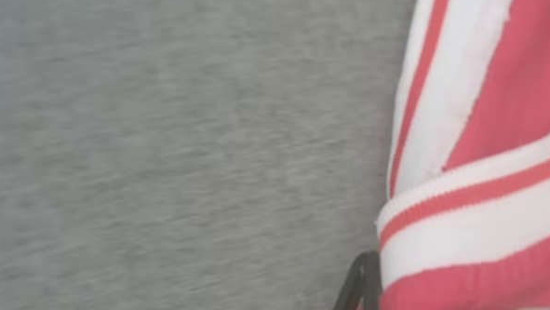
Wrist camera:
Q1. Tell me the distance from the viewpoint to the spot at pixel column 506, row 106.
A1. roughly 103 millimetres

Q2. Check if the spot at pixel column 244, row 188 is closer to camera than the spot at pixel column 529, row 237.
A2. no

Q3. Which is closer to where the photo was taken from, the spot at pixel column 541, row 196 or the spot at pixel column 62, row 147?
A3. the spot at pixel column 541, row 196

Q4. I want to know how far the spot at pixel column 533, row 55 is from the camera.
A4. roughly 105 millimetres

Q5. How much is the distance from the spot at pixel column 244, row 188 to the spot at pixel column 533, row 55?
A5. roughly 77 millimetres

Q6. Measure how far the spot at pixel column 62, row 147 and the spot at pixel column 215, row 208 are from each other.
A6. roughly 34 millimetres

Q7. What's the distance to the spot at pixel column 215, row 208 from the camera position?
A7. roughly 109 millimetres

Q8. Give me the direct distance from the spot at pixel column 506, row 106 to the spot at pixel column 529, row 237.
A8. roughly 33 millimetres

